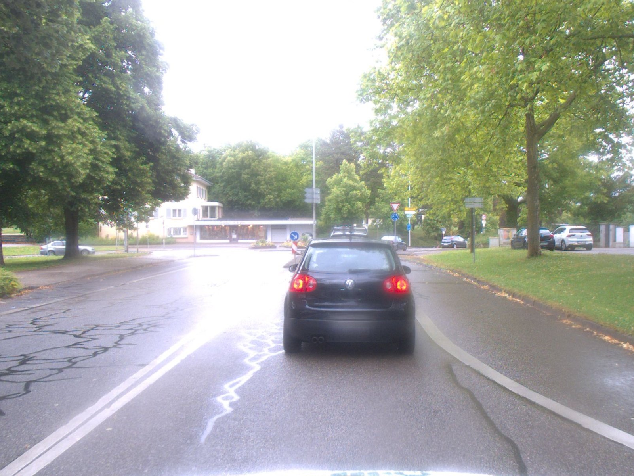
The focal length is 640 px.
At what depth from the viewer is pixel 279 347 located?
8.93 meters

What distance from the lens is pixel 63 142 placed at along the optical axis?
27582 mm

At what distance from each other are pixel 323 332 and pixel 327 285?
55cm

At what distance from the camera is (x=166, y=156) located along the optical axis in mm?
39745

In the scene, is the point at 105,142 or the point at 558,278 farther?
the point at 105,142

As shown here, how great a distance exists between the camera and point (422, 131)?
93.5 ft

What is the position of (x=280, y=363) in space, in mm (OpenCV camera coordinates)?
(-434, 1428, 7693)

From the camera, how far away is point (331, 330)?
773 cm

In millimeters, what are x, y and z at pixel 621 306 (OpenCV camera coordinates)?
(5743, 1240, 11833)

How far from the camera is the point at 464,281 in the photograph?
22.2 metres

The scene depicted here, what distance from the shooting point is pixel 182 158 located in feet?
122

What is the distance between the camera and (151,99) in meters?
36.3

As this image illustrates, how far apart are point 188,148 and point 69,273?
52.6 ft

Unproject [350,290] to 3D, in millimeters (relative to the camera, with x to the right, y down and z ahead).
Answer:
(406, 602, 7753)

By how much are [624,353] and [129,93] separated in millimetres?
30318

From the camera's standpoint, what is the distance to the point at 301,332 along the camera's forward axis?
25.8ft

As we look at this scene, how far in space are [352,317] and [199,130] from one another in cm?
3122

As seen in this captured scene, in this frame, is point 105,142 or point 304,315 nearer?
point 304,315

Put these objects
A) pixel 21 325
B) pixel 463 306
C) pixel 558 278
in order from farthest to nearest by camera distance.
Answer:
pixel 558 278
pixel 463 306
pixel 21 325

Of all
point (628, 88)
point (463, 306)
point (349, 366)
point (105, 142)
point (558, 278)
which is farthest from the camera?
point (105, 142)

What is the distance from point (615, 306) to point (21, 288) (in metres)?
16.4

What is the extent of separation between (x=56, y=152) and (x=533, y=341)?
76.4 ft

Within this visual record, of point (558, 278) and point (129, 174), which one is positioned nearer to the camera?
point (558, 278)
